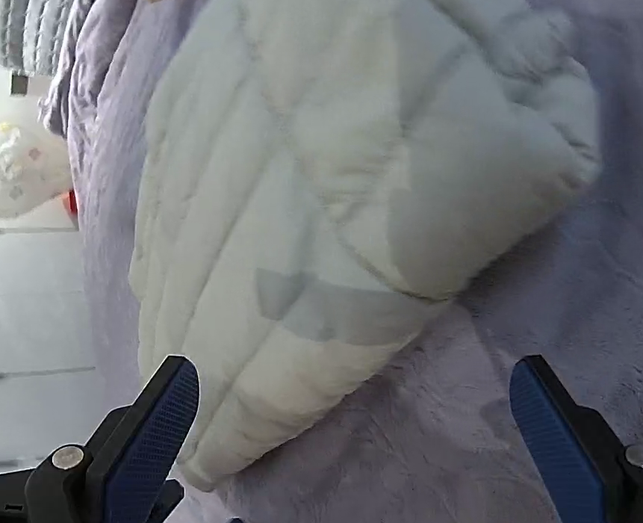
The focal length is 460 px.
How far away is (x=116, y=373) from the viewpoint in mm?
885

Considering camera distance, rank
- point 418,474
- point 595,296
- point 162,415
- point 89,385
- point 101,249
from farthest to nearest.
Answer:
point 89,385 > point 101,249 > point 418,474 > point 595,296 > point 162,415

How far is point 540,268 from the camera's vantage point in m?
0.143

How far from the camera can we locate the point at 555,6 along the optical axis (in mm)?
129

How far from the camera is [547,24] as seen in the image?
10.7 cm

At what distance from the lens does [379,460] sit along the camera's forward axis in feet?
0.705

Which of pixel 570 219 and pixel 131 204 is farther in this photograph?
pixel 131 204

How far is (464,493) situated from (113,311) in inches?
33.27

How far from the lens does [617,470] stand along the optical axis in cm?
6.3

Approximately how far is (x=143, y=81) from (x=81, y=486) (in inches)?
29.81

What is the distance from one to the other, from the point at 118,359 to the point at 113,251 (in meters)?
0.218

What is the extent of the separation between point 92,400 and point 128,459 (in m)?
2.020

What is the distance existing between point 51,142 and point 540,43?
91.39 inches

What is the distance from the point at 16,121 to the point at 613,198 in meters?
2.467

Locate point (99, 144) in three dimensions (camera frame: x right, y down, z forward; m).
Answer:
(-0.595, -0.301, 1.090)

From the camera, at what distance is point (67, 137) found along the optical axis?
4.312 feet

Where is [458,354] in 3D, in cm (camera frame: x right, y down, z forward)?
(5.4, 3.8, 17.4)

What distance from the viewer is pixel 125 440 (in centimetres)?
8.0

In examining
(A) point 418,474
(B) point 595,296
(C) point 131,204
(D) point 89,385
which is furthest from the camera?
(D) point 89,385

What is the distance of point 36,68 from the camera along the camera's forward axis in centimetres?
143.0

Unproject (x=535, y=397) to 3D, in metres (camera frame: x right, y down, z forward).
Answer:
(0.048, 0.032, 0.092)

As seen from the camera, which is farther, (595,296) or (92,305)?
(92,305)

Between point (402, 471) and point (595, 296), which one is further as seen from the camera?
point (402, 471)
